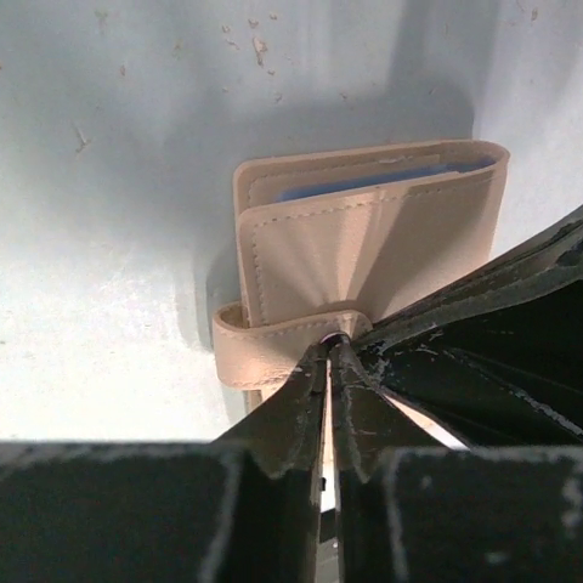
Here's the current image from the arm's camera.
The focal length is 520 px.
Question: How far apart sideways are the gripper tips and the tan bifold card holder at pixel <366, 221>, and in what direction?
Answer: Right: 1.0 centimeters.

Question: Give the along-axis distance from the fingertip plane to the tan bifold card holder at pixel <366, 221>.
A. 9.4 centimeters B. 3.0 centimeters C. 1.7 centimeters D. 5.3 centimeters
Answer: C.

